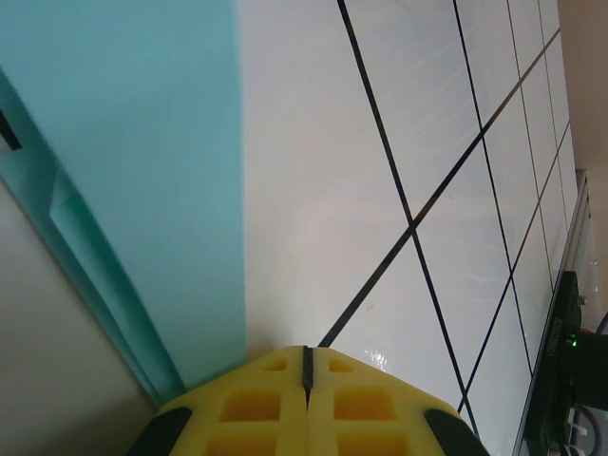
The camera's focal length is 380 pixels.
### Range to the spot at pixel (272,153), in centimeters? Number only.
9.6

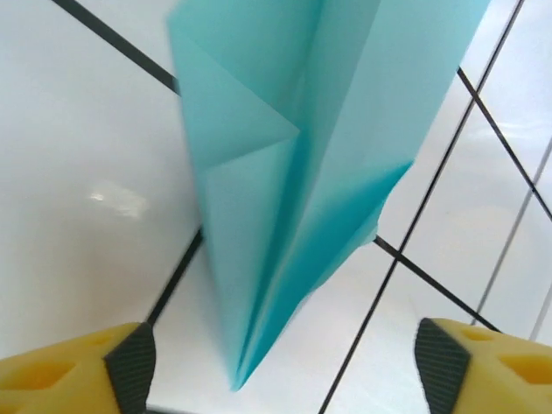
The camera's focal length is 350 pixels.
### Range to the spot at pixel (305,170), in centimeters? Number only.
13.6

